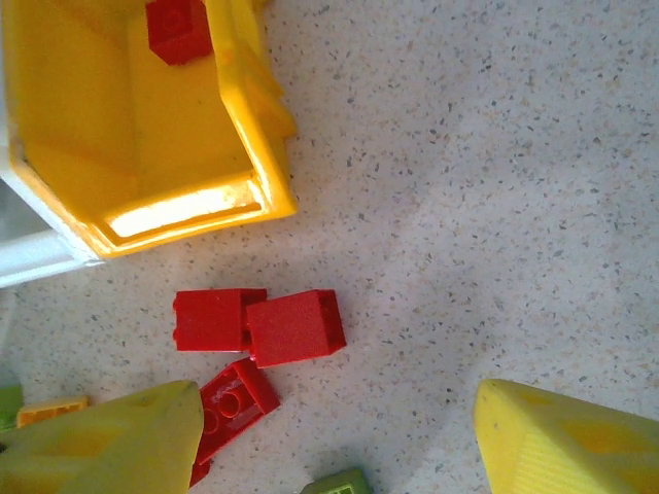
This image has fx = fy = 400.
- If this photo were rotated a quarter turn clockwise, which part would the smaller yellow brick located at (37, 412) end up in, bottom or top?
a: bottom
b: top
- b
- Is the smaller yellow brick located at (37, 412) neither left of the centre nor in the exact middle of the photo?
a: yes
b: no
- b
